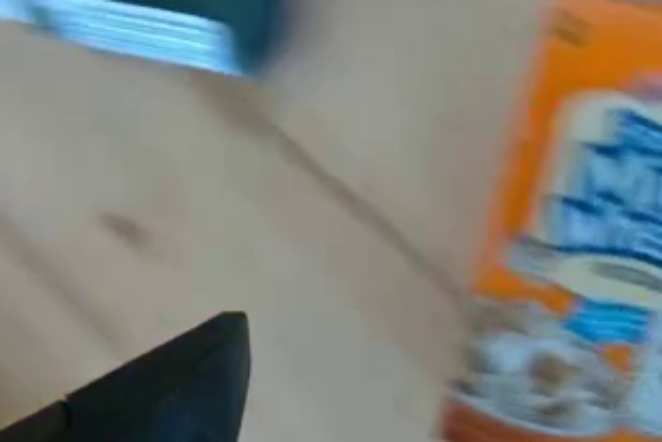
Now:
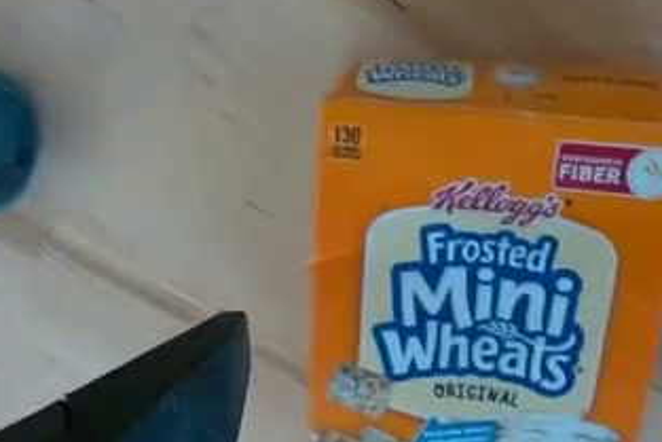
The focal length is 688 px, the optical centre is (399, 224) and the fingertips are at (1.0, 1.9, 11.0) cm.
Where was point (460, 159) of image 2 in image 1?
out of view
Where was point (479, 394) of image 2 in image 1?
[637, 279]
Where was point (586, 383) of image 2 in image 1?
out of view
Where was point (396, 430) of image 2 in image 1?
[552, 303]
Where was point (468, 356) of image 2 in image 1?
[635, 240]
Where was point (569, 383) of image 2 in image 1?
out of view
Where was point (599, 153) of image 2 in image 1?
out of view
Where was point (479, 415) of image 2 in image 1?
[633, 300]
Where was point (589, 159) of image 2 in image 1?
out of view
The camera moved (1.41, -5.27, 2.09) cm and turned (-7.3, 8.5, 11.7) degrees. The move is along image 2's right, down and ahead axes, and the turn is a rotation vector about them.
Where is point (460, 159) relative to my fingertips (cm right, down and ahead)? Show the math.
Match in image 1: out of view, so can't triangulate
Estimated depth: about 12.8 cm
Right of the camera = (x - centre x) * depth / focal length = (460 - 399) * 12.8 / 688 = 1.1 cm
Down from the camera = (y - centre y) * depth / focal length = (159 - 224) * 12.8 / 688 = -1.2 cm
Offset = (right, down, depth) - fingertips = (1.1, -1.2, 12.8) - (1.0, 1.9, 11.0) = (0.1, -3.1, 1.8) cm
Would closing now pinch that exact spot? no
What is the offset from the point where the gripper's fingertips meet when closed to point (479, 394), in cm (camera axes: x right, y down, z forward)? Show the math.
Match in image 1: (637, 279)
Lens distortion: small
With the camera's turn undone = (637, 279) rotated by (7.3, -8.5, -11.7) degrees = (526, 154)
Shift in y = 154 - 394 = -240 px
Pixels from centre = 154 - 224 = -70 px
Depth = (focal length * move down - pixels from centre * move ahead) / shift = (688 * (-5.27) - (-70) * 2.09) / (-240) = (-3625.76 - (-146.3)) / (-240) = -3479.46 / (-240) = 14.5 cm
Right of the camera = (x - centre x) * depth / focal length = (479 - 399) * 14.5 / 688 = 1.7 cm
Down from the camera = (y - centre y) * depth / focal length = (394 - 224) * 14.5 / 688 = 3.6 cm
Offset = (right, down, depth) - fingertips = (1.7, 3.6, 14.5) - (1.0, 1.9, 11.0) = (0.7, 1.7, 3.5) cm
Would closing now pinch that exact spot? no
